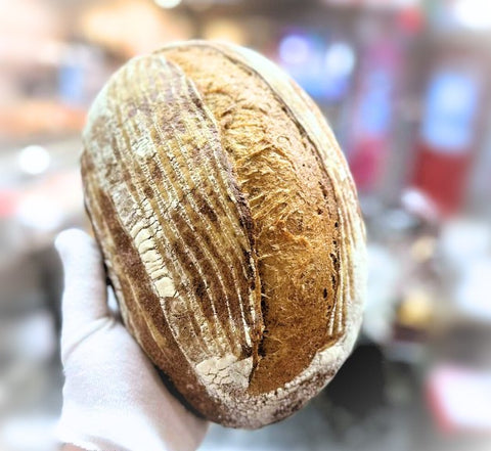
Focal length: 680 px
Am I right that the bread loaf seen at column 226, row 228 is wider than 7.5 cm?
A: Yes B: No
A
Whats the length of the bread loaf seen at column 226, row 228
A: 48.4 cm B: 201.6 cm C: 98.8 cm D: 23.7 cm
D
